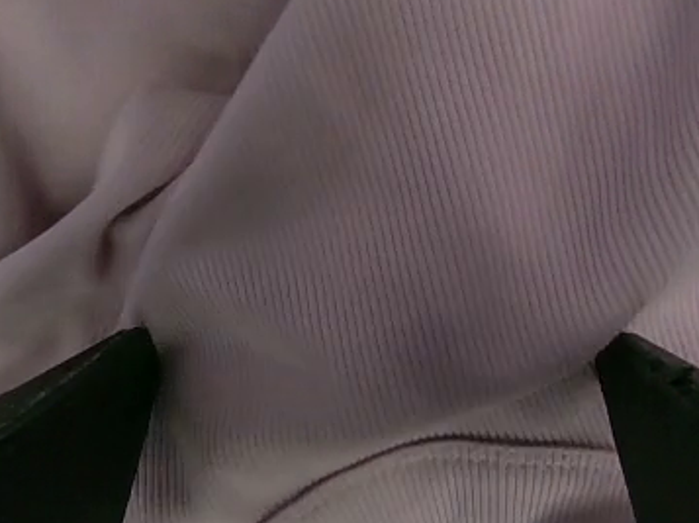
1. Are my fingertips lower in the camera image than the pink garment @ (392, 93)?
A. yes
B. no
A
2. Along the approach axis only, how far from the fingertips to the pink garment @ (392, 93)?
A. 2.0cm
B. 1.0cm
A
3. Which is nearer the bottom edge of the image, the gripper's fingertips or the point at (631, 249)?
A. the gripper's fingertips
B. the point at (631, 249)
A
